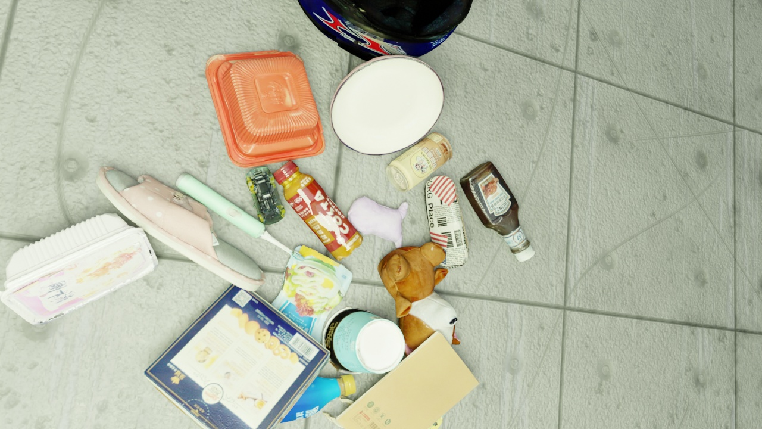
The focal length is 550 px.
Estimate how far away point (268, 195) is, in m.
0.837
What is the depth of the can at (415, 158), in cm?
95.8
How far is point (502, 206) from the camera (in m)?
1.000
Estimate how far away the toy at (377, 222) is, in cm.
92.5
